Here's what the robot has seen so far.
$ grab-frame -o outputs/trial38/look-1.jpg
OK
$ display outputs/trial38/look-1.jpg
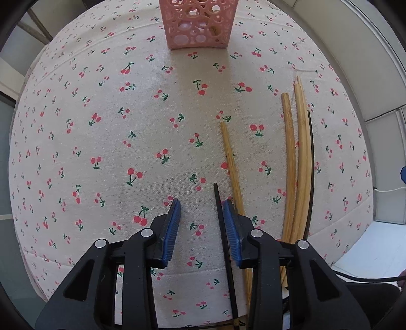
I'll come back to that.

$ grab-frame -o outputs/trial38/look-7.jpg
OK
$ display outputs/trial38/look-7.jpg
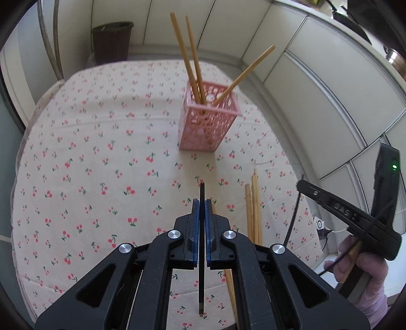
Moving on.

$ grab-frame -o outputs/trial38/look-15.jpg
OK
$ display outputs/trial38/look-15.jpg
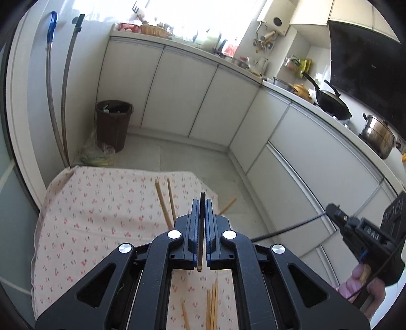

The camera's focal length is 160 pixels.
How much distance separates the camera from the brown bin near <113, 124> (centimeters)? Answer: 78.4 cm, roughly.
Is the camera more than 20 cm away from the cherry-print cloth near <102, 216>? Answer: yes
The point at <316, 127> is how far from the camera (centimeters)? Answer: Looks like 66.1 cm.
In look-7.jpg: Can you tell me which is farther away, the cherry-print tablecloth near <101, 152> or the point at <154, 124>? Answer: the point at <154, 124>
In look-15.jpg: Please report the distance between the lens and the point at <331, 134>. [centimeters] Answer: It's roughly 57.2 cm from the lens.
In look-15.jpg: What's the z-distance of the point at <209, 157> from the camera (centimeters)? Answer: It's 136.6 cm away.
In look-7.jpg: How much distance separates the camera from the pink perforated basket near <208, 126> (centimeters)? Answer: Roughly 22.4 cm.
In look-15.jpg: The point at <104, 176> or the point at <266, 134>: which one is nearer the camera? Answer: The nearer one is the point at <104, 176>.
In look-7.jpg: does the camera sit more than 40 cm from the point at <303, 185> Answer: no
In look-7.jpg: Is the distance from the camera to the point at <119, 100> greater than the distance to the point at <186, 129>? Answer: yes
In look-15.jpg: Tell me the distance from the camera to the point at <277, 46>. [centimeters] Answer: About 122.4 cm from the camera.
